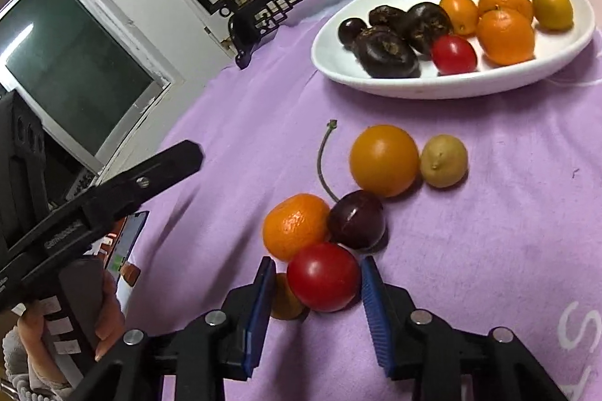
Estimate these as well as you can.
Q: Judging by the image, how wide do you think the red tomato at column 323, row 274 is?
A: 1.2 in
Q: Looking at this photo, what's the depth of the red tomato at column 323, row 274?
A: 4.2 in
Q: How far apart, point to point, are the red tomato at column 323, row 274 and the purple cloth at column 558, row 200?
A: 4.4 in
